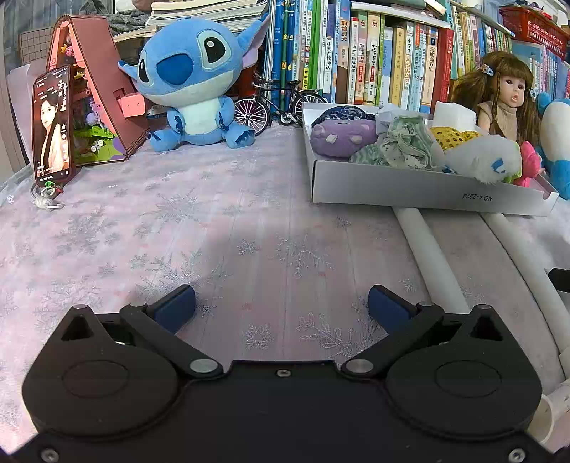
- Estimate how far from the lens the purple plush near (342, 137) is. Use millimetres.
- 235 mm
- what depth is the spot at pixel (293, 240) at
Use millimetres.
- 193 mm
- is the camera less than 200 mm away from the spot at pixel (257, 21)
- no
- how far away is the spot at pixel (103, 344) from the camera in this shot
Use millimetres.
- 58 mm
- Between the spot at pixel (150, 220) and the purple plush near (342, 137), how far is it? Use millimetres.
- 188 mm
- How far away does the spot at pixel (150, 220) sit from the point where this was shot? Use millimetres.
- 208 mm
- What's the length of the vector from the spot at pixel (257, 21) to the spot at pixel (280, 381)? Use millimetres.
- 407 mm
